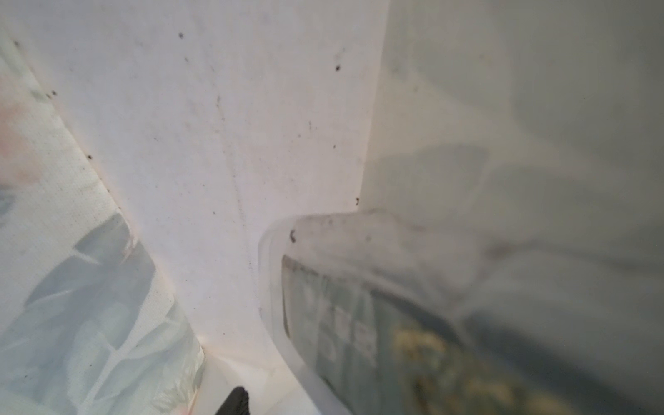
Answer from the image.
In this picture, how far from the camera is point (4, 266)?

9.9cm

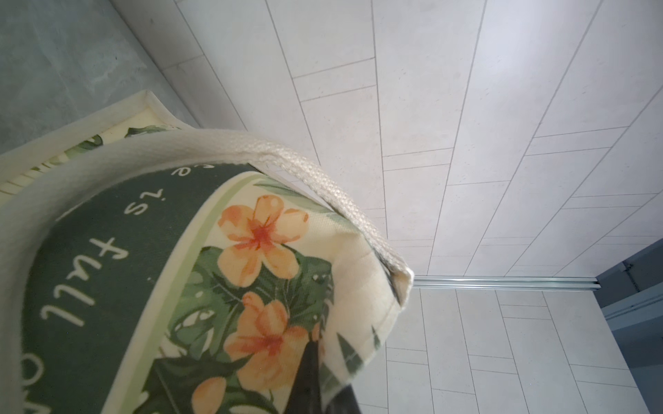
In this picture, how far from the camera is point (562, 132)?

37.6cm

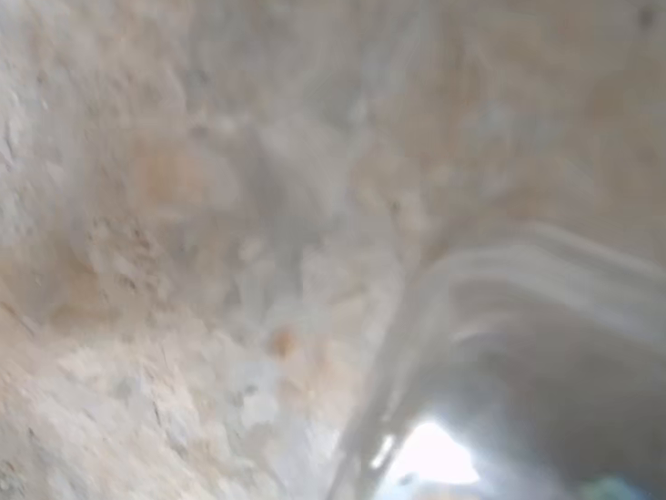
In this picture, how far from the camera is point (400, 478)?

9.3cm

